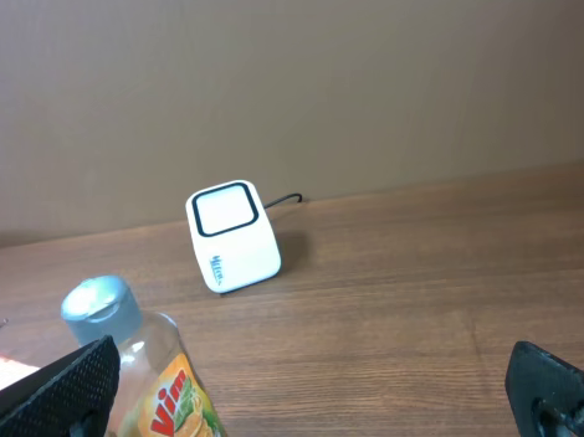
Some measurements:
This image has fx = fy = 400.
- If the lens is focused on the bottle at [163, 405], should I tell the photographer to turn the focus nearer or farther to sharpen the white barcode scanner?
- Farther
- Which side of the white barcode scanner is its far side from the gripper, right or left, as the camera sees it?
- Left
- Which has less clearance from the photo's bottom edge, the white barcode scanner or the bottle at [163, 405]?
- The bottle
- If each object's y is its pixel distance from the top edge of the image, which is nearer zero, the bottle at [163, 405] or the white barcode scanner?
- The white barcode scanner
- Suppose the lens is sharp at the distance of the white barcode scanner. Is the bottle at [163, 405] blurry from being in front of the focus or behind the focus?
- In front of the focus
